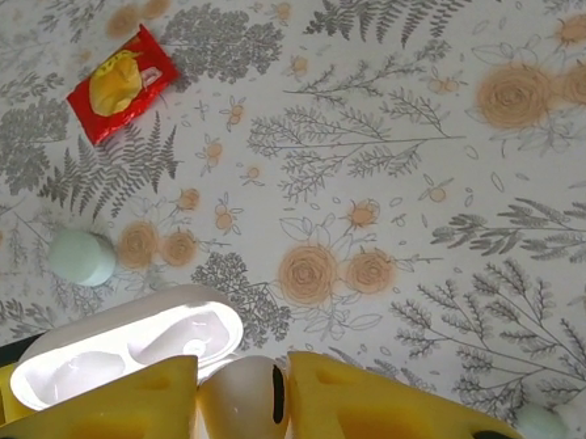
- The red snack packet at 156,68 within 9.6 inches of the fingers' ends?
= no
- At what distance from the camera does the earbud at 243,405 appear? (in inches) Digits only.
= 3
